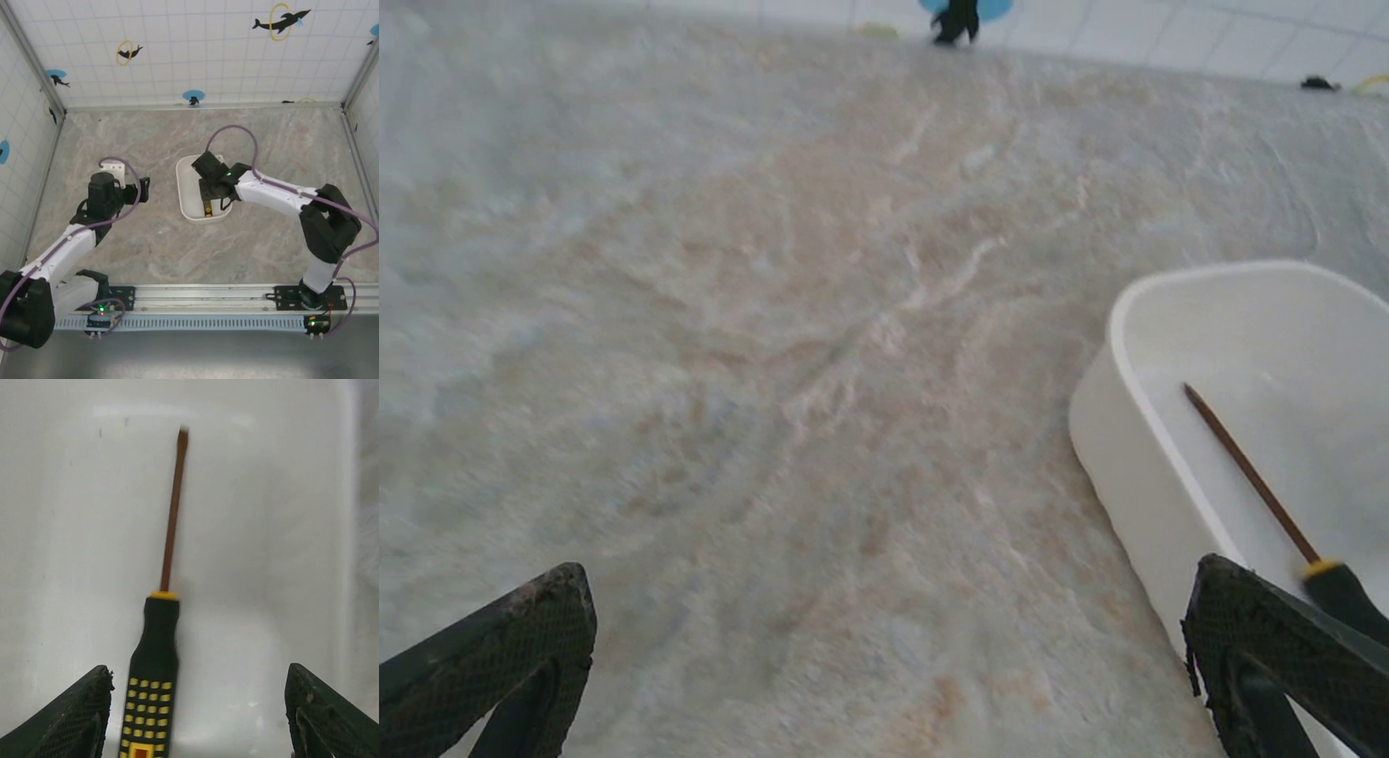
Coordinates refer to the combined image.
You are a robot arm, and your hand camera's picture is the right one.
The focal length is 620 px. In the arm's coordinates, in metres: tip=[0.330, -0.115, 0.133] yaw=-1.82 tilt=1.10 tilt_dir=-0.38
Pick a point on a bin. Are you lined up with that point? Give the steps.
Bin: pixel (1137, 458)
Going straight down, the gripper lands at: (793, 706)
Error right in the image ~ 0.113 m
Error up in the image ~ 0.077 m
Image right, in the arm's axes = (cos(yaw), sin(yaw)) = (cos(-1.82), sin(-1.82)) = (-0.247, -0.969)
Image up, in the arm's axes = (-sin(yaw), cos(yaw)) = (0.969, -0.247)
Move = error right * image right + error up * image up = 0.113 * (-0.247, -0.969) + 0.077 * (0.969, -0.247) = (0.047, -0.129) m
Target = tip + move = (0.330, -0.115) + (0.047, -0.129) = (0.377, -0.244) m
Distance to move = sqrt(0.047**2 + (-0.129)**2) = 0.137 m
Lined up (within 0.02 m)? 0.137 >= 0.02, so no
